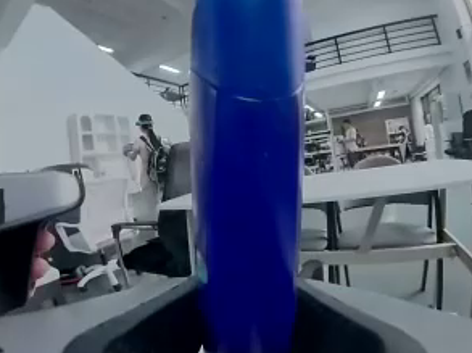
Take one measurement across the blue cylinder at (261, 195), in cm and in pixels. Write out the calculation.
Real size ≈ 3.2 cm
Opposite edges: (194, 195), (300, 195)
Size in pixels = 300 - 194 = 106 px
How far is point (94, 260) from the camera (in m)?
1.789
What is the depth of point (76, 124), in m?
3.004
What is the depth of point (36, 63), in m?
2.569
